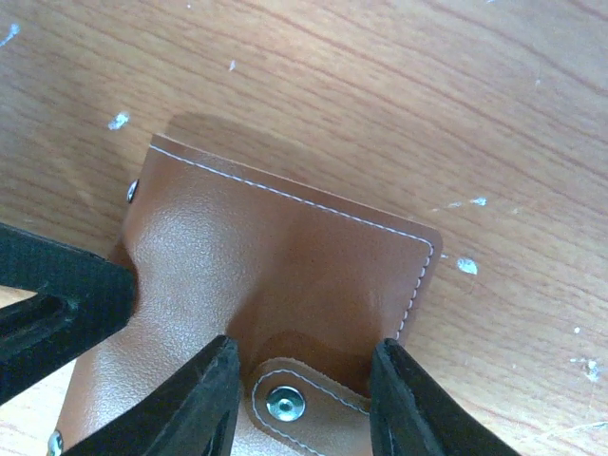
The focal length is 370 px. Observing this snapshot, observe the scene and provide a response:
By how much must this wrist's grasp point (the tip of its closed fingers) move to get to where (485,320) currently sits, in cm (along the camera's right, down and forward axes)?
(5.1, -0.6, 1.0)

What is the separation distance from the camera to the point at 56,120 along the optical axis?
0.100 metres

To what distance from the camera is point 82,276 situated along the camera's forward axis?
0.268 feet

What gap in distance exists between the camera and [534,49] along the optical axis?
9.7cm

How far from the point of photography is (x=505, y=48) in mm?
97

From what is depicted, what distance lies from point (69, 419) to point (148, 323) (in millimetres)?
37

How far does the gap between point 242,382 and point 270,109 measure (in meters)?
0.071

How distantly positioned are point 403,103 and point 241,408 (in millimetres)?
90

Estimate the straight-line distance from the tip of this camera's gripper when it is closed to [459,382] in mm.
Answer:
48

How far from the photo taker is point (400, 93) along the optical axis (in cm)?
9.8

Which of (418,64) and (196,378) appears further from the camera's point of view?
(418,64)

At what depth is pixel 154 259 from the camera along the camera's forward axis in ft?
0.305

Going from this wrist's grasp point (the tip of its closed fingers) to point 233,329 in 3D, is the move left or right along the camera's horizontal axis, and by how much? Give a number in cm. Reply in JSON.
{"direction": "left", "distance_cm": 1.9}

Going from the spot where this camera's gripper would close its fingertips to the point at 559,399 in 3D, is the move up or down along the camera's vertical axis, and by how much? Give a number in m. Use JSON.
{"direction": "down", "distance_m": 0.019}

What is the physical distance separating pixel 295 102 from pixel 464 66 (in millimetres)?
45

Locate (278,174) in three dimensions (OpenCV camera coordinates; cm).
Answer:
(-0.7, -1.4, 10.1)

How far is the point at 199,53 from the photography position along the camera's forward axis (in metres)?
0.098

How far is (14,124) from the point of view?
0.100m

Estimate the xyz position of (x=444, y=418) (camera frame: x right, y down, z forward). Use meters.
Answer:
(0.022, 0.030, 0.057)

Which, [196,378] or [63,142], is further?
[63,142]

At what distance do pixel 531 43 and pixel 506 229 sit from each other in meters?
0.049

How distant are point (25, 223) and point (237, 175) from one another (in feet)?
0.214

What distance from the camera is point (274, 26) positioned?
97 mm

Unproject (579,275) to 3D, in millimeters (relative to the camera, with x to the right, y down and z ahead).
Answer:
(78, 14, 104)
